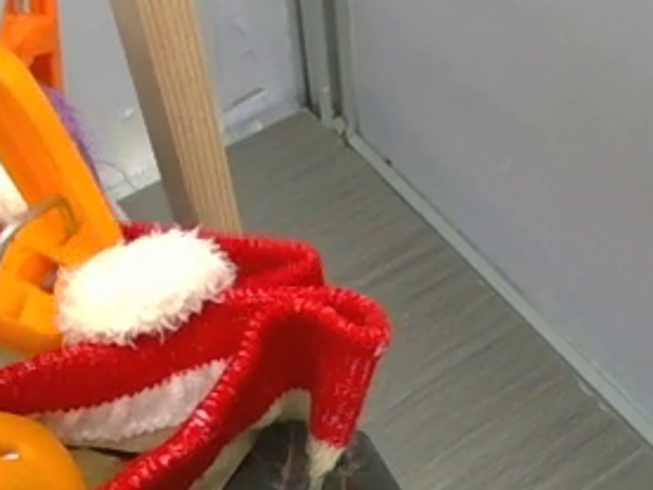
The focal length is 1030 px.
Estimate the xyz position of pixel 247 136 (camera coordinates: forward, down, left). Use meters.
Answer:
(0.697, -0.072, 0.053)

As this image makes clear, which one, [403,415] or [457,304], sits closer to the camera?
[403,415]

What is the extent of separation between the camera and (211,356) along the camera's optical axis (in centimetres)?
13.3

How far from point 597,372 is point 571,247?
0.225 ft

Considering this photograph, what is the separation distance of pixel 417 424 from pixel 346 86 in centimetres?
26.1

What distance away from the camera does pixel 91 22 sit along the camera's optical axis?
2.004 feet

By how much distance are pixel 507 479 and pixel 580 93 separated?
0.192 meters

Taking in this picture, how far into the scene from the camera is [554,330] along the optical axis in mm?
565

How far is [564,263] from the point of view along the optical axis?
1.821 feet

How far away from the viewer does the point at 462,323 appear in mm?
576

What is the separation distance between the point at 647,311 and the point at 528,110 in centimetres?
11.8

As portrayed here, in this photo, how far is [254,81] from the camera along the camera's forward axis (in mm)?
705

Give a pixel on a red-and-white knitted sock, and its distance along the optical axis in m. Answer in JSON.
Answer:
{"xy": [169, 351], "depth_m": 0.131}

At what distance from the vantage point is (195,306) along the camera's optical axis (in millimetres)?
133

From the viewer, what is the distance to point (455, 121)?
0.594 m

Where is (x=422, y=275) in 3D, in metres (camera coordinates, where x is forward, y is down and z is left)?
(0.601, 0.019, -0.056)
